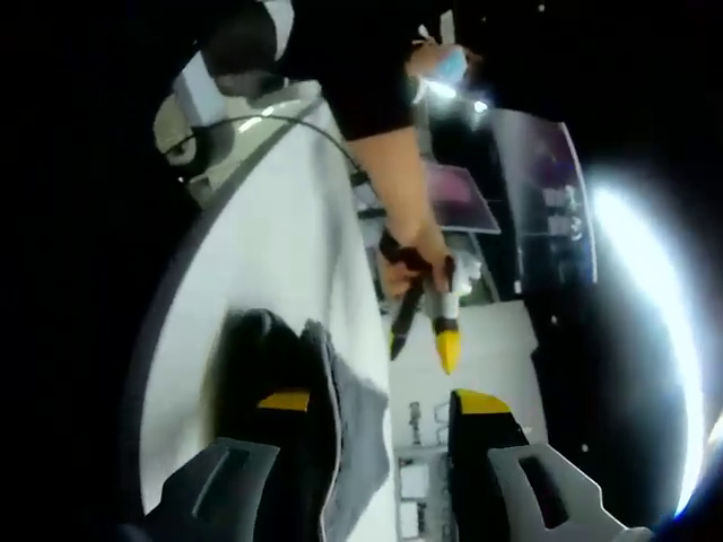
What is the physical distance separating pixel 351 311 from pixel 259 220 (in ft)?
1.008

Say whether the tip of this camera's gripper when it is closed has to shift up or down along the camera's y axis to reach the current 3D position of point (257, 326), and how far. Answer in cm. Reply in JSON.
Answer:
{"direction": "up", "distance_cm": 2.9}

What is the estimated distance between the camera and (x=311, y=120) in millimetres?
254

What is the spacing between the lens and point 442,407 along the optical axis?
2.397 meters

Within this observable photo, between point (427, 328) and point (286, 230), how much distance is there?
2869 millimetres

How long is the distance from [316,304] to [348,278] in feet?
0.596

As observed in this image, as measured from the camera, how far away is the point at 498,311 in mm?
2891

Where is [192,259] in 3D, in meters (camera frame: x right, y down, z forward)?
(-0.083, -0.010, 0.085)

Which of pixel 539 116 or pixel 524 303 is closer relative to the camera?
pixel 539 116

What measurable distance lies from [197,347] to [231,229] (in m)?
0.067

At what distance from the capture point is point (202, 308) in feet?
0.292

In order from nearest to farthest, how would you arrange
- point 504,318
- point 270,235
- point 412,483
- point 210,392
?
point 210,392 < point 270,235 < point 412,483 < point 504,318

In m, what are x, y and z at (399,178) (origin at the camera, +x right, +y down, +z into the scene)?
(0.028, -0.124, 0.270)

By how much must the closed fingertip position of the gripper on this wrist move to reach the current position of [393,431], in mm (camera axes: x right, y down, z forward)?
(184, 1631, 2169)

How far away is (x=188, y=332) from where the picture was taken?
7.7cm

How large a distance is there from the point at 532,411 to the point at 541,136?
2.994m

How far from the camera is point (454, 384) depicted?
252.0cm

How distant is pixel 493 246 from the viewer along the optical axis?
4.004 meters

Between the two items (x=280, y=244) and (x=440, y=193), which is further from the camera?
(x=440, y=193)

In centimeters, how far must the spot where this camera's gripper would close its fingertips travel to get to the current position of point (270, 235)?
13.1

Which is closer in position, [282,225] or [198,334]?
[198,334]

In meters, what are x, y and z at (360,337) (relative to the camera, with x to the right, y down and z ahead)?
(-0.031, 0.115, 0.485)

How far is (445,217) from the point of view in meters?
0.595

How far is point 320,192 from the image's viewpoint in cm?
29.7

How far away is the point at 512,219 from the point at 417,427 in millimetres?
2489

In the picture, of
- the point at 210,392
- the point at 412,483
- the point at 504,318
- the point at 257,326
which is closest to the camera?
the point at 210,392

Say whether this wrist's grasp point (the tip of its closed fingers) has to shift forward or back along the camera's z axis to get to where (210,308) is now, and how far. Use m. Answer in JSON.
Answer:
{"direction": "back", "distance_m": 0.033}
